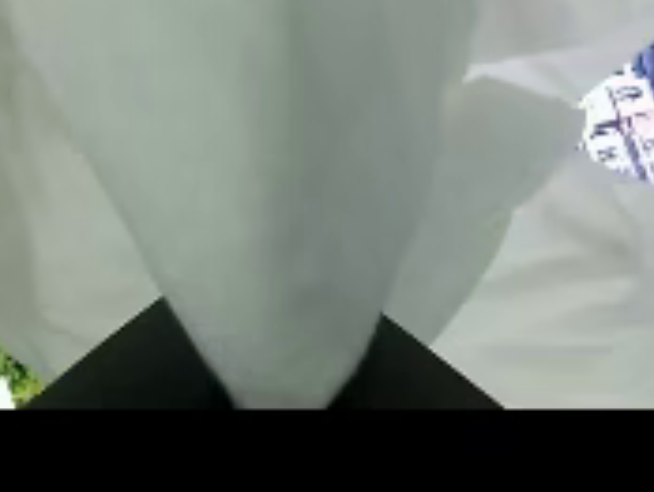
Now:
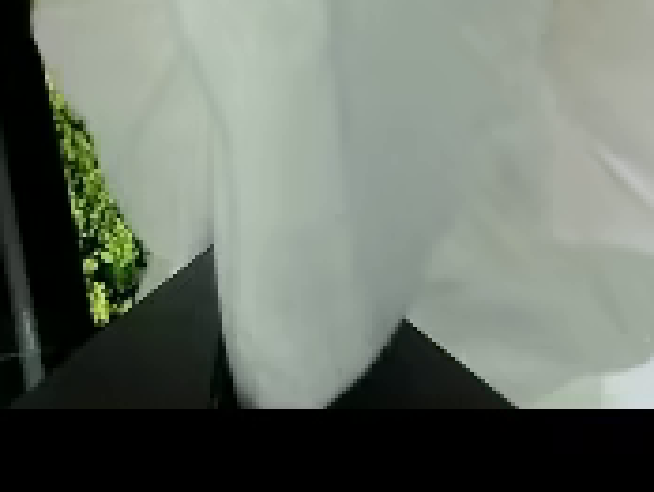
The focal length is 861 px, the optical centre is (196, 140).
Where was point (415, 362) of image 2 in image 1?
on the gripper
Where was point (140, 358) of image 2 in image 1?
on the gripper
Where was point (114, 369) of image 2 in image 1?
on the gripper
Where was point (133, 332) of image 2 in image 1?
on the gripper
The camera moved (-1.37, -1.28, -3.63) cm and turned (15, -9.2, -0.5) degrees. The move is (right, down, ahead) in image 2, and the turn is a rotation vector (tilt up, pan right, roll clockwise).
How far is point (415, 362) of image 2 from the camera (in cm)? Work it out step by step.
Match in image 1: it moves with the camera, so can't triangulate
Depth by eye ≈ 12.1 cm
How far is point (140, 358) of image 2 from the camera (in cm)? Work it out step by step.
Match in image 1: it moves with the camera, so can't triangulate
Depth by eye ≈ 12.2 cm
